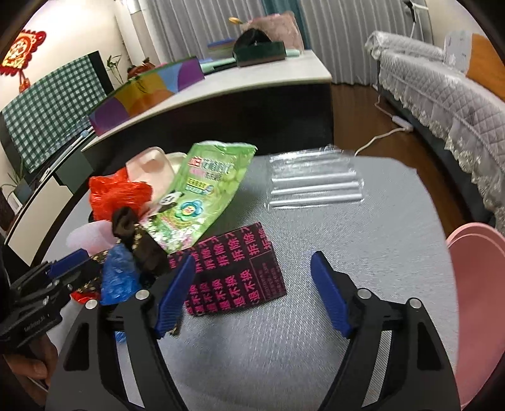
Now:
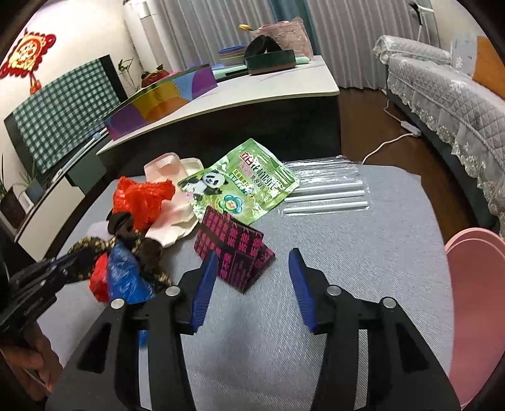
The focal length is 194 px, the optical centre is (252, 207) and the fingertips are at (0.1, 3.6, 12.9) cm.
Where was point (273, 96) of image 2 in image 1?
[262, 84]
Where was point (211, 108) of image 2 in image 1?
[196, 98]
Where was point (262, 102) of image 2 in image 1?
[250, 90]
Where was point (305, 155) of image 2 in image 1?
[295, 146]
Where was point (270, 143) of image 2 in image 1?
[259, 136]
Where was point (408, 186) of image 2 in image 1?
[405, 178]
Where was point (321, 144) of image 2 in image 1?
[312, 134]
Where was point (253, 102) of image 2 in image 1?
[241, 91]
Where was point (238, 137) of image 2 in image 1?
[225, 129]
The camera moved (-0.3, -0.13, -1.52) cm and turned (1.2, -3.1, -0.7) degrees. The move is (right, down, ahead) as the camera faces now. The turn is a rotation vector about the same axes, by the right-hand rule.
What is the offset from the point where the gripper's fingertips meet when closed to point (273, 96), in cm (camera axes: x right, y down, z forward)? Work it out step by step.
Same point in image 1: (262, 84)
Lens distortion: too large to triangulate
Depth by eye: about 20.4 cm
Right of the camera: about 2.6 cm
Down from the camera: about -13.3 cm
Offset = (right, down, depth) - fingertips = (2.6, -13.3, 20.4) - (0.1, 3.6, 12.9) = (2.5, -16.9, 7.5) cm
If I closed now, would that point be between the fingertips? no
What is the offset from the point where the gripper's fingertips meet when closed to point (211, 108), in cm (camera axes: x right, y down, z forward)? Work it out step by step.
Same point in image 1: (196, 98)
Lens distortion: too large to triangulate
Depth by eye: about 23.9 cm
Right of the camera: about -5.7 cm
Down from the camera: about -13.6 cm
Offset = (right, down, depth) - fingertips = (-5.7, -13.6, 23.9) - (0.1, 3.6, 12.9) = (-5.8, -17.2, 11.0) cm
If I closed now, would that point be between the fingertips? no
